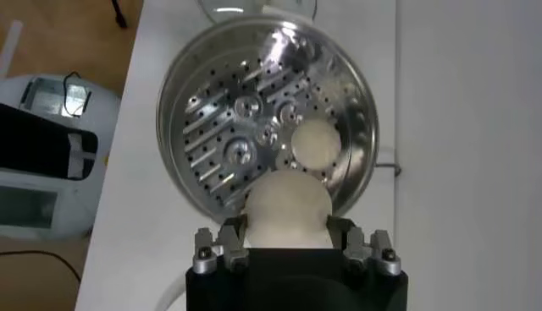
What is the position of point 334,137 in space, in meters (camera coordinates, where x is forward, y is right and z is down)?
(0.422, 0.091, -0.030)

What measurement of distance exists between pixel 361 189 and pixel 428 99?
366 millimetres

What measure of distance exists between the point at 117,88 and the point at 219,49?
105.0 centimetres

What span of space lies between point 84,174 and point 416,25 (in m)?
1.07

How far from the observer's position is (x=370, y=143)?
396mm

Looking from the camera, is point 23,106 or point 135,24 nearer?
point 23,106

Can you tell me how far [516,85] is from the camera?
0.48m

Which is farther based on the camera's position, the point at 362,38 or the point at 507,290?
the point at 362,38

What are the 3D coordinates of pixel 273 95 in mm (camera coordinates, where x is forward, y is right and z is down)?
(441, -2, -98)

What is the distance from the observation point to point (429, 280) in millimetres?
587

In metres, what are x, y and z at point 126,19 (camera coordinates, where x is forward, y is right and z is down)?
(1.305, -0.700, -0.651)

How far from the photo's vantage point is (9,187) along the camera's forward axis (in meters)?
0.87

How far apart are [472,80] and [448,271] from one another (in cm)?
38.6

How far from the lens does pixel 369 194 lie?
613mm

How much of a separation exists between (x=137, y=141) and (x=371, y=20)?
24.50 inches

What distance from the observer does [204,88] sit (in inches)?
16.40

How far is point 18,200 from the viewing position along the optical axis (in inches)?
34.28

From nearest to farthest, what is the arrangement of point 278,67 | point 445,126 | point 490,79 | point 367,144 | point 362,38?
point 367,144 < point 278,67 < point 490,79 < point 445,126 < point 362,38

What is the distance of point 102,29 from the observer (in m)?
1.27

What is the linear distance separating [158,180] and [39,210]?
0.66 metres

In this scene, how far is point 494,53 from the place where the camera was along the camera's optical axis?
0.52m

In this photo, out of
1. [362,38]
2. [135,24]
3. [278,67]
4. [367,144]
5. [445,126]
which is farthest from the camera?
[135,24]

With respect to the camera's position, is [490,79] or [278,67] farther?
[490,79]
